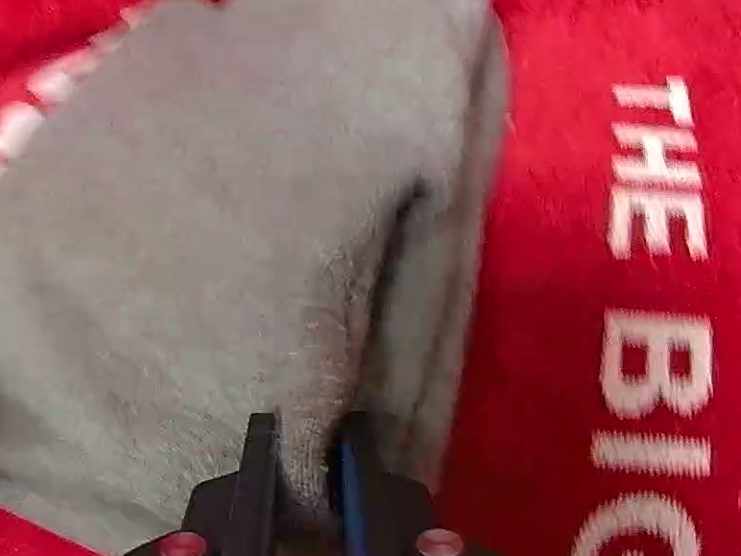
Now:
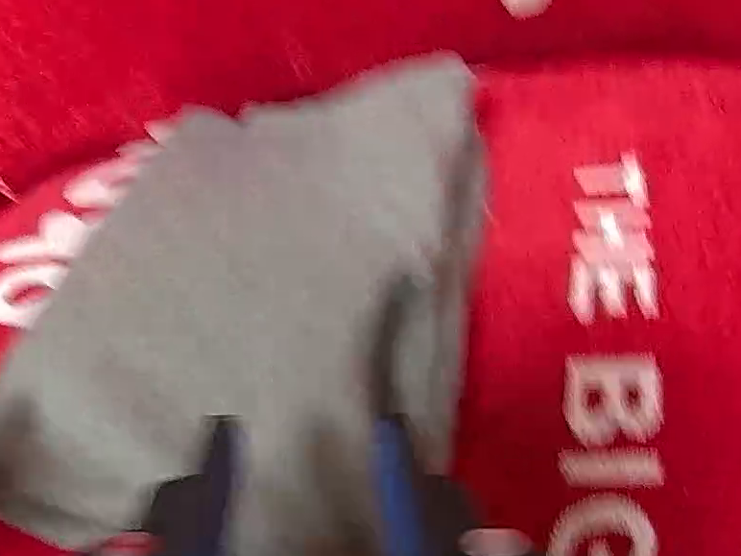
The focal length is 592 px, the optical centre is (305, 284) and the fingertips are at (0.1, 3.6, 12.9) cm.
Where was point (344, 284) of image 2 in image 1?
[330, 187]
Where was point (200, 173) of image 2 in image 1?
[170, 60]
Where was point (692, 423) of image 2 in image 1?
out of view
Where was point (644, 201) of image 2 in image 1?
[692, 128]
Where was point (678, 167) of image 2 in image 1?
[728, 98]
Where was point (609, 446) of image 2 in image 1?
[649, 422]
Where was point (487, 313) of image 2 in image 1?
[506, 238]
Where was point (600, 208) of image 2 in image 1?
[642, 131]
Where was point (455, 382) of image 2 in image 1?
[467, 321]
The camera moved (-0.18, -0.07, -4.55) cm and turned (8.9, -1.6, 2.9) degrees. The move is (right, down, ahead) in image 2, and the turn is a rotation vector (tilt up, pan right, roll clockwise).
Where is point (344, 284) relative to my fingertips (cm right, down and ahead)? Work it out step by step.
Same point in image 1: (330, 187)
Lens distortion: small
With the camera's turn undone = (330, 187) rotated by (-8.9, 1.6, -2.9) degrees = (344, 278)
Disparity in y = 278 - 284 = -6 px, too small to triangulate
Estimated depth ≈ 23.8 cm
Right of the camera = (x - centre x) · depth / focal length = (344 - 305) · 23.8 / 592 = 1.6 cm
Down from the camera = (y - centre y) · depth / focal length = (284 - 284) · 23.8 / 592 = 0.0 cm
From the fingertips = (right, down, depth) - fingertips = (1.6, 0.0, 23.8) - (0.1, 3.6, 12.9) = (1.5, -3.6, 10.9) cm
Between the fingers? no
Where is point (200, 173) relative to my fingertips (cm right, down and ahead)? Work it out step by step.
Same point in image 1: (170, 60)
Lens distortion: too large to triangulate
Estimated depth ≈ 33.5 cm
Right of the camera ≈ -6.1 cm
Down from the camera ≈ -6.4 cm
From the fingertips = (right, down, depth) - fingertips = (-6.1, -6.4, 33.5) - (0.1, 3.6, 12.9) = (-6.2, -10.0, 20.6) cm
Between the fingers? no
